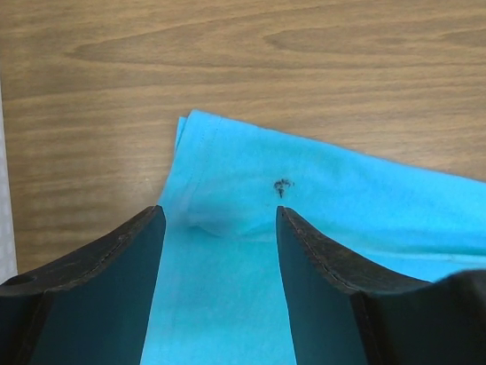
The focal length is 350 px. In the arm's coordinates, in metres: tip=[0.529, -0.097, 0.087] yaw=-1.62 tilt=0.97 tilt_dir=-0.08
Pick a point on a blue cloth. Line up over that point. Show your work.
Blue cloth: at (427, 224)
Going straight down, the gripper lands at: (219, 210)
Offset right in the picture ~ 0.129 m
Offset up in the picture ~ -0.011 m
Picture right, in the arm's axes = (cos(yaw), sin(yaw)) = (cos(-1.62), sin(-1.62)) = (-0.049, -0.999)
Picture up, in the arm's axes = (-sin(yaw), cos(yaw)) = (0.999, -0.049)
Move = offset right * picture right + offset up * picture up = 0.129 * (-0.049, -0.999) + (-0.011) * (0.999, -0.049) = (-0.017, -0.128) m
New position = tip + move = (0.529, -0.097) + (-0.017, -0.128) = (0.512, -0.225) m
Length of the move = sqrt((-0.017)**2 + (-0.128)**2) = 0.129 m
Lined up to begin with (within 0.02 m)? 0.129 >= 0.02, so no
